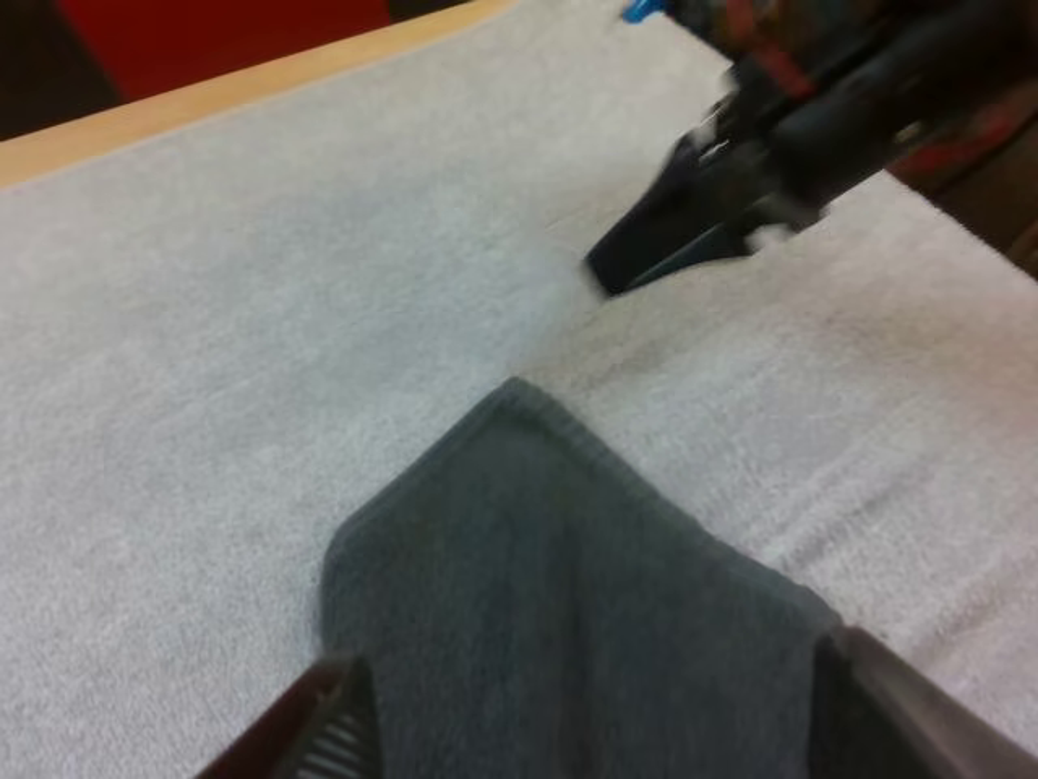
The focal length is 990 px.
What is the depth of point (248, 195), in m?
0.583
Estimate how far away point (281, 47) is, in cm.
95.6
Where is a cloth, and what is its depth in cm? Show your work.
Position in the image: (549, 624)
Edge pixels: (323, 580), (785, 580)
Size in the image = 785 − 323 = 462 px
Real size ≈ 21.7 cm
Depth = focal length × real size ÷ size in the image = 990 × 21.7 ÷ 462 = 46.5 cm
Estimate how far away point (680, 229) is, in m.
0.400
